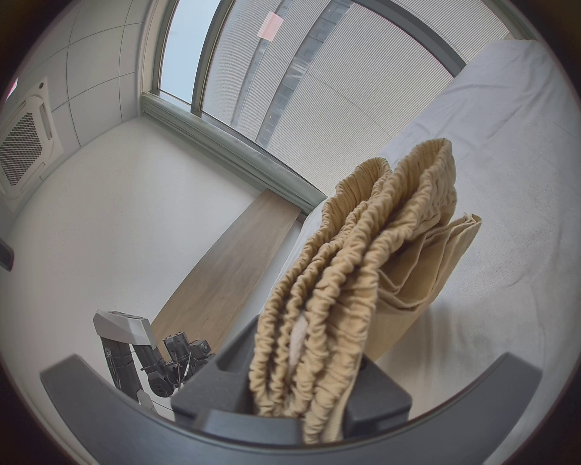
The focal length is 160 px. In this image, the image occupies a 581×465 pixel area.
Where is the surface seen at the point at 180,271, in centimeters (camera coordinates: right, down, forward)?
(-70.0, 24.5, 86.5)

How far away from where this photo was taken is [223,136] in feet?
3.83

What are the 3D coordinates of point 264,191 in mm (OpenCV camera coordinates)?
(-237, -384, 1414)

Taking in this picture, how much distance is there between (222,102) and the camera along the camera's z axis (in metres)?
1.14

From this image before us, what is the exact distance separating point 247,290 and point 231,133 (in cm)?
135.0

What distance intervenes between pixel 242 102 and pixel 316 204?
112.9 cm

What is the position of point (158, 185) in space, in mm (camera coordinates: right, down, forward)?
(-1095, -392, 1039)

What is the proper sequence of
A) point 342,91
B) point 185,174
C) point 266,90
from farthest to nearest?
1. point 185,174
2. point 266,90
3. point 342,91

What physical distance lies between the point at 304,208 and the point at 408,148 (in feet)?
3.27

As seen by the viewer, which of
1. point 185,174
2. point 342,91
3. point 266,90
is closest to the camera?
point 342,91

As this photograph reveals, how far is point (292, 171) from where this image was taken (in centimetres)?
138.0

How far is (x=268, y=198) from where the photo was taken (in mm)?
1391

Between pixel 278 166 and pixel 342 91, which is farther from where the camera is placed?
pixel 278 166

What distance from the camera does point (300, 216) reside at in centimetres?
148.5

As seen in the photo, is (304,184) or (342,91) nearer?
(342,91)

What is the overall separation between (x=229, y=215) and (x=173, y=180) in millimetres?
604

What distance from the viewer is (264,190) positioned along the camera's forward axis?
142.0 cm

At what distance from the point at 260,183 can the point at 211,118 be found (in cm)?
89.5

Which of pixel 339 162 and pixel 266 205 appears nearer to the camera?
pixel 339 162

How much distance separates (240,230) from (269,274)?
38.3cm

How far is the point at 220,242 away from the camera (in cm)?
102.8

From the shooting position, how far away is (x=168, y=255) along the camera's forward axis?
2.851ft

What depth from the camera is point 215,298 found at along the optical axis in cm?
84.3
